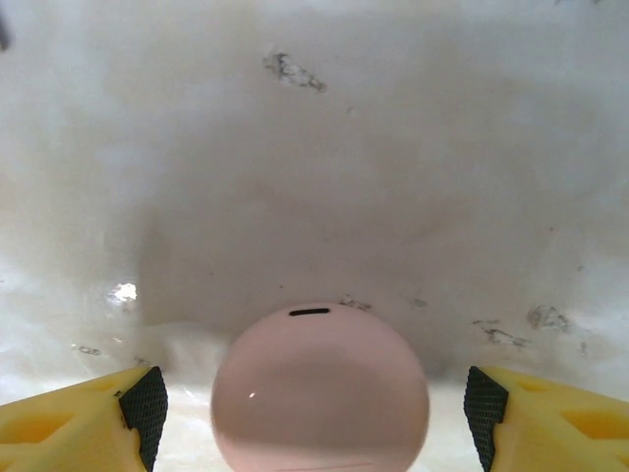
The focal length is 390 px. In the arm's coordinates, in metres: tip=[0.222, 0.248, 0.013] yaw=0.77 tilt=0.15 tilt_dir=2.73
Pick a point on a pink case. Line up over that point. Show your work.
Pink case: at (319, 388)
Going straight down, the gripper lands at: (317, 386)
Offset right in the picture: about 0.001 m
Offset up in the picture: about 0.009 m
Picture right, in the arm's axes = (cos(yaw), sin(yaw)) = (cos(0.77), sin(0.77)) = (0.718, 0.696)
Picture up, in the arm's axes = (-sin(yaw), cos(yaw)) = (-0.696, 0.718)
Move = offset right * picture right + offset up * picture up = 0.001 * (0.718, 0.696) + 0.009 * (-0.696, 0.718) = (-0.006, 0.007) m
Goal = tip + move = (0.222, 0.248) + (-0.006, 0.007) = (0.216, 0.255) m
Distance to move = sqrt((-0.006)^2 + 0.007^2) = 0.009 m
Already lined up (within 0.02 m)? 0.009 < 0.02, so yes
